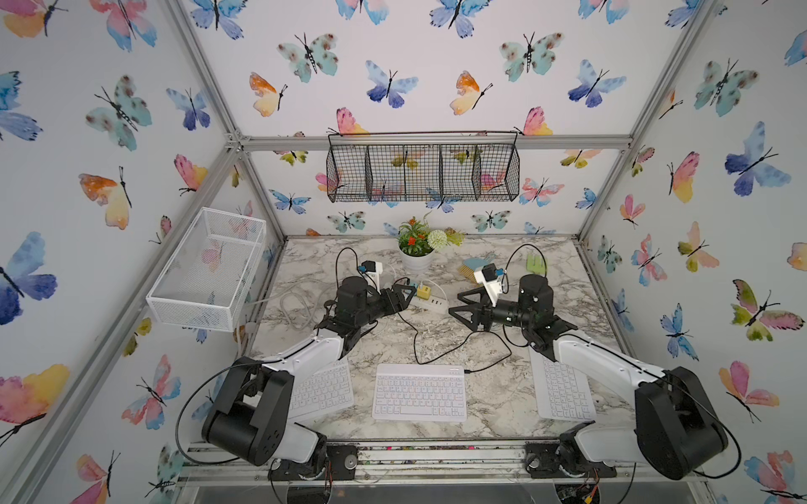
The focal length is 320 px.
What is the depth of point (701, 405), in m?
0.438
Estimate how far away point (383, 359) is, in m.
0.925
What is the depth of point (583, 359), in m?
0.558
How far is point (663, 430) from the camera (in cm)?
42.0
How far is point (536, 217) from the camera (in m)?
1.199
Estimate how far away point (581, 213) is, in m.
1.182
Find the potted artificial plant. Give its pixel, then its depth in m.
(417, 245), 1.006 m
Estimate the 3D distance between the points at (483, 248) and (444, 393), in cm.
56.8
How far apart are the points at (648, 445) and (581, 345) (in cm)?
17.0
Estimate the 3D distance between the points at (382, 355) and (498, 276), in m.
0.428
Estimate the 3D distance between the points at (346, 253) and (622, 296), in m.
0.963
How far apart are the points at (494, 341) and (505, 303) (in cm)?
27.7
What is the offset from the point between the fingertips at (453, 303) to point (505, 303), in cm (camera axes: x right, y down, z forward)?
11.1, -0.6, -6.2
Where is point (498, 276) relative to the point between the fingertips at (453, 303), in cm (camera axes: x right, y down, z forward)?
9.4, -6.8, -7.1
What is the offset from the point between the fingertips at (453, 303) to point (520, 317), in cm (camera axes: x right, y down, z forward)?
13.4, 1.9, -10.2
